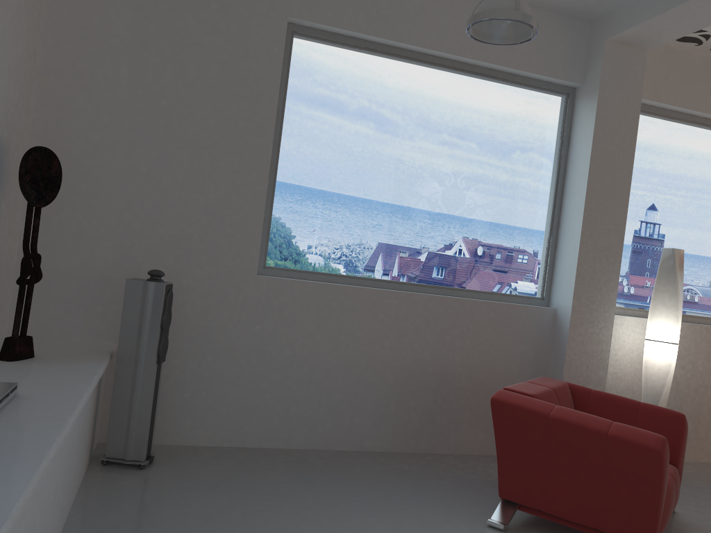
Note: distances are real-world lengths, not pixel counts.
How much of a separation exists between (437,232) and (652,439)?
218 centimetres

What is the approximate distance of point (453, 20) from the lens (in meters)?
4.59

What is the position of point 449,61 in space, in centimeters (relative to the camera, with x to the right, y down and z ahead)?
(72, -157, 470)

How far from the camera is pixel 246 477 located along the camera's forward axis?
3.72 metres

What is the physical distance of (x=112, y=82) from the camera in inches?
156

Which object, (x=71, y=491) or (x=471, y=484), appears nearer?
(x=71, y=491)

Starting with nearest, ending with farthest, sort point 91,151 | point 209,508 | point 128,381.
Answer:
1. point 209,508
2. point 128,381
3. point 91,151

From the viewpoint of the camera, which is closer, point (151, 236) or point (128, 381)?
point (128, 381)

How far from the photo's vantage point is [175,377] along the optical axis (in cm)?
414

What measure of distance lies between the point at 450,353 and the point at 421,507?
1374 mm

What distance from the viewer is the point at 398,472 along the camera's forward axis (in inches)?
163

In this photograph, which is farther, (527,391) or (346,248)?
(346,248)

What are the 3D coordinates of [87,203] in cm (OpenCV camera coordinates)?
(-172, -40, 395)

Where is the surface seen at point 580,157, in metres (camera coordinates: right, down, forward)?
(1.77, -0.86, 4.85)

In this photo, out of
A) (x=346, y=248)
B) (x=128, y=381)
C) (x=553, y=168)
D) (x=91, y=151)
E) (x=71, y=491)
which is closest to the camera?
(x=71, y=491)

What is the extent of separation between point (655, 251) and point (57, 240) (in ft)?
15.4

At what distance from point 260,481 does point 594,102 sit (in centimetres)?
368

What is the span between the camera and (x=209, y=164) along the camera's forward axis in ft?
13.6

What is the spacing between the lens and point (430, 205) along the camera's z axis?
4735 millimetres

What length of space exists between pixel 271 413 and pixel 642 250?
3420mm

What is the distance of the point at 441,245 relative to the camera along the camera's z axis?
478 centimetres

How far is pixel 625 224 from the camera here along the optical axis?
485cm

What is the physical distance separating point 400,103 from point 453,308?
63.2 inches
